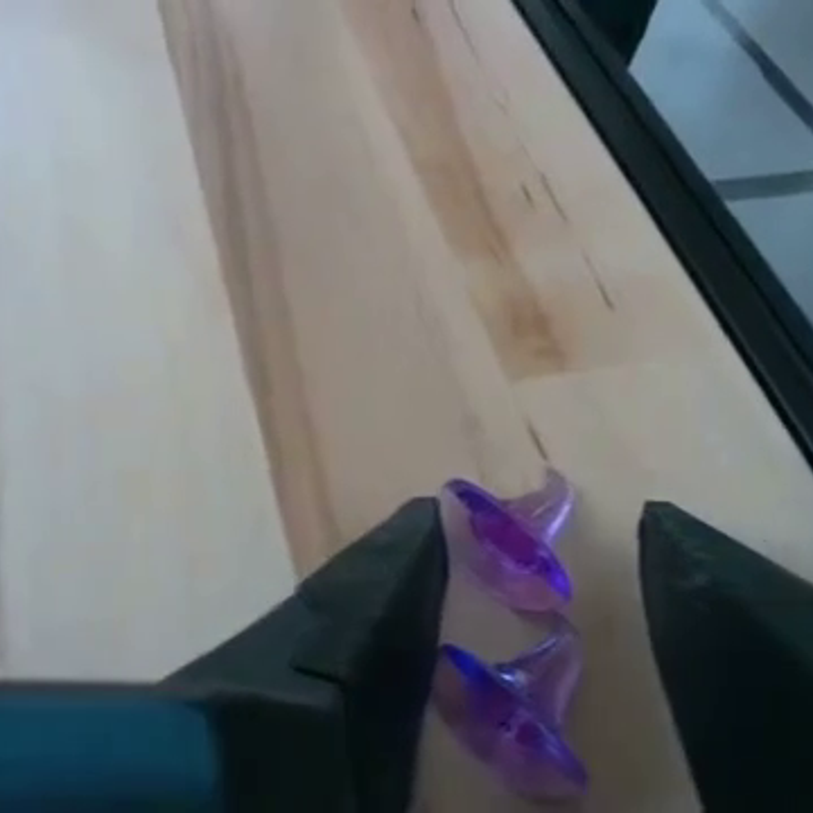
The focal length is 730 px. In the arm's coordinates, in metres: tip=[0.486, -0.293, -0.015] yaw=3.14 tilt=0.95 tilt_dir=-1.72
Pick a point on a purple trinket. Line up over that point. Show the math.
Purple trinket: at (509, 543)
Where the gripper would land: (541, 547)
Gap right in the picture ≈ -0.005 m
Gap up in the picture ≈ 0.001 m
Picture right, in the arm's axes = (cos(yaw), sin(yaw)) = (cos(3.14), sin(3.14)) = (-1.000, 0.002)
Picture up, in the arm's axes = (-sin(yaw), cos(yaw)) = (-0.002, -1.000)
Move = gap right × picture right + gap up × picture up = -0.005 × (-1.000, 0.002) + 0.001 × (-0.002, -1.000) = (0.005, -0.001) m
New position = tip + move = (0.486, -0.293) + (0.005, -0.001) = (0.491, -0.294) m
Distance to move = √(0.005² + (-0.001)²) = 0.005 m
Already lined up (within 0.02 m)? 0.005 < 0.02, so yes
